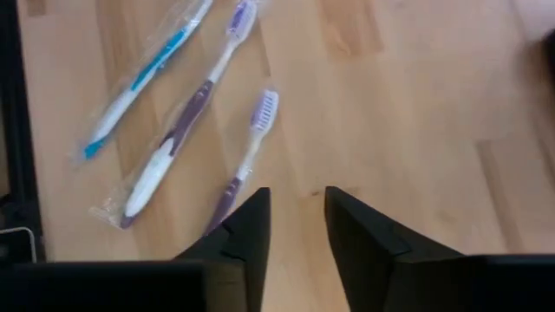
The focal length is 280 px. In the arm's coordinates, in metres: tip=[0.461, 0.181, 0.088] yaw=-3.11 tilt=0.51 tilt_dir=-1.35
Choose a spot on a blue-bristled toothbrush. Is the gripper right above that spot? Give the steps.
Blue-bristled toothbrush: pixel (263, 118)
Where the gripper would land: (304, 197)
Gap right in the image ≈ -0.027 m
Gap up in the image ≈ 0.053 m
Image right, in the arm's axes = (cos(yaw), sin(yaw)) = (cos(-3.11), sin(-3.11)) = (-1.000, -0.032)
Image up, in the arm's axes = (-sin(yaw), cos(yaw)) = (0.032, -1.000)
Move = gap right · image right + gap up · image up = -0.027 · (-1.000, -0.032) + 0.053 · (0.032, -1.000) = (0.029, -0.052) m
Goal = tip + move = (0.461, 0.181) + (0.029, -0.052) = (0.490, 0.129) m
Distance to move = √(0.029² + (-0.052)²) = 0.060 m
Lined up (within 0.02 m)? 0.060 ≥ 0.02, so no
